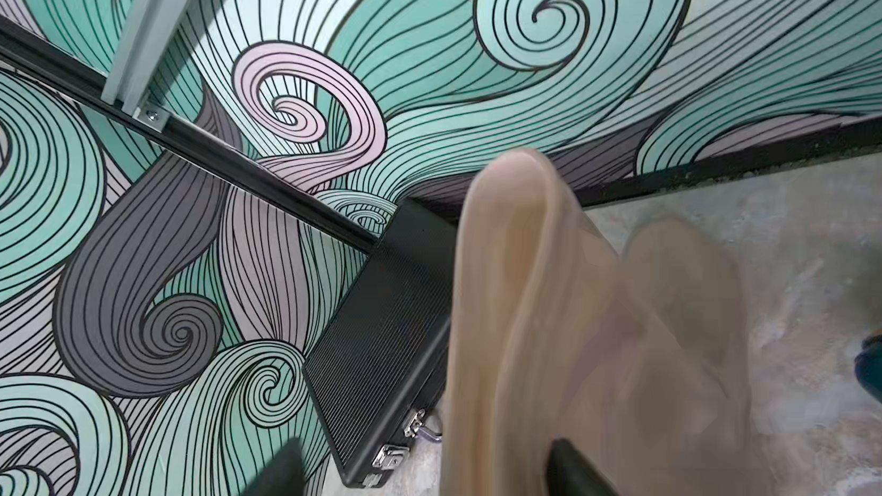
Query: Do you need to move left to be aligned with the black case at (375, 370)? (yes/no)
Result: Yes
Query: Where along the depth axis is the black case at (375, 370), counting from the camera? In mm, please.
Result: 435
